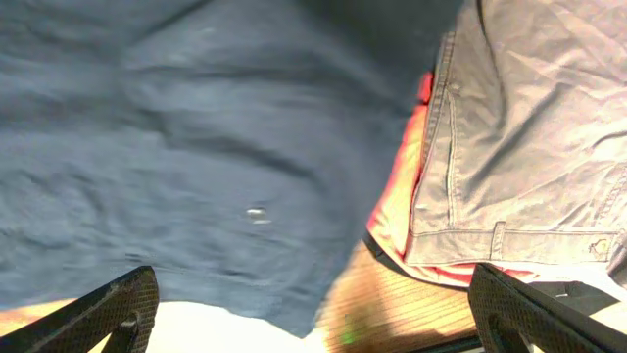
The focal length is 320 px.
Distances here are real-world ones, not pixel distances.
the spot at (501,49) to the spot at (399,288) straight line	10.4 inches.
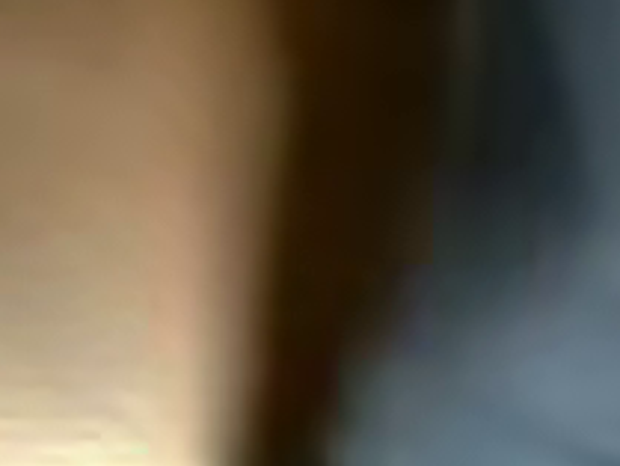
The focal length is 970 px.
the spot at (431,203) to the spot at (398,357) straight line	1.4 inches.
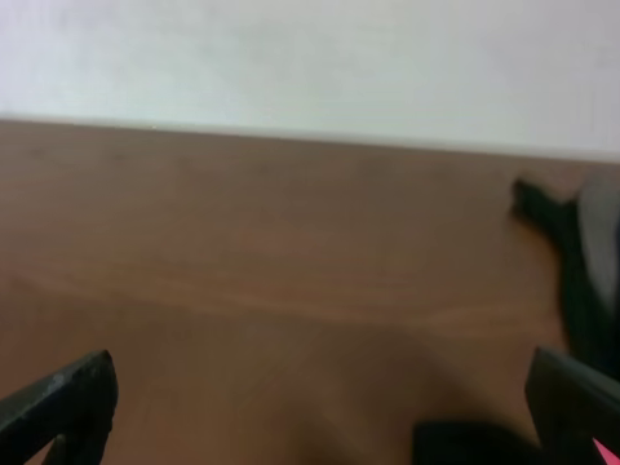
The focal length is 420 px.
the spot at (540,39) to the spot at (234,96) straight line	15.4 inches.
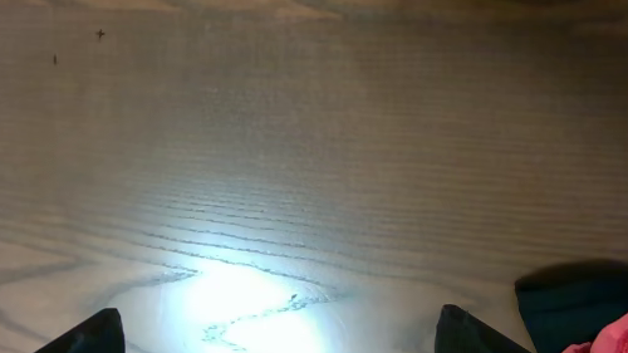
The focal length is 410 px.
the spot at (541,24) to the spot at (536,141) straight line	2.8 inches.
